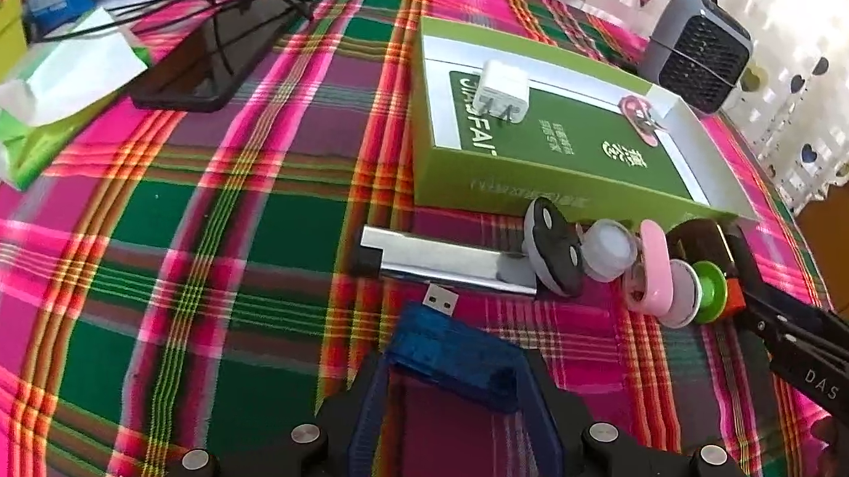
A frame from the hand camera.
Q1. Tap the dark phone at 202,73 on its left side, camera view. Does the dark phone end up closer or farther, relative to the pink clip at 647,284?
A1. closer

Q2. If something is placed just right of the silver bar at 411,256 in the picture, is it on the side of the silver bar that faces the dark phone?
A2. no

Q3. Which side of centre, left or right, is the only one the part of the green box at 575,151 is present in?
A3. right

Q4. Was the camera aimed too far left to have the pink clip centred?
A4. yes

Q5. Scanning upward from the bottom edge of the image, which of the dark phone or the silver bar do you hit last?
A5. the dark phone

